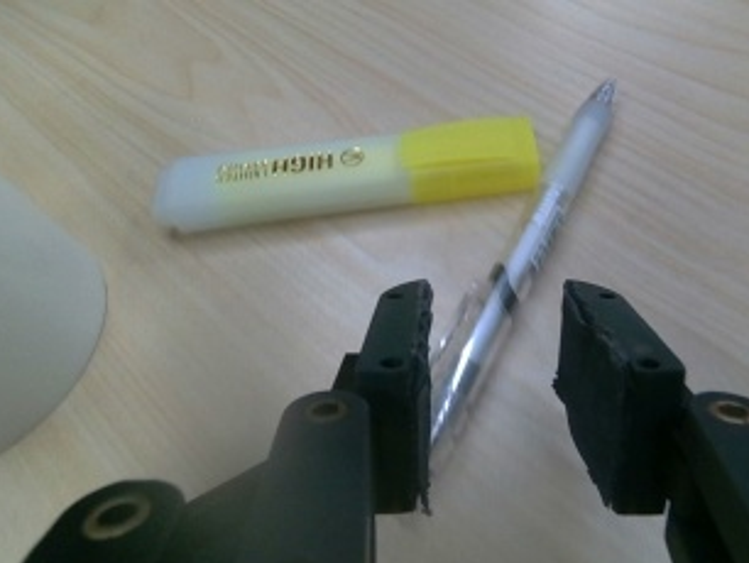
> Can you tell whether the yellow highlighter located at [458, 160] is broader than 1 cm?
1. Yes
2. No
1. Yes
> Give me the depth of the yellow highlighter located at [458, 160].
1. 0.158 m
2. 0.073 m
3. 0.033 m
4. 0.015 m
1. 0.158 m
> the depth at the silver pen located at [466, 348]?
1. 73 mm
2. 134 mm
2. 134 mm
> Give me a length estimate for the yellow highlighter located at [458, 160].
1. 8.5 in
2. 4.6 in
2. 4.6 in
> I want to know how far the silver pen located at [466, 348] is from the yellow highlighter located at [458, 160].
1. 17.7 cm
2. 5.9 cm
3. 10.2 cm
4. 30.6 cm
2. 5.9 cm
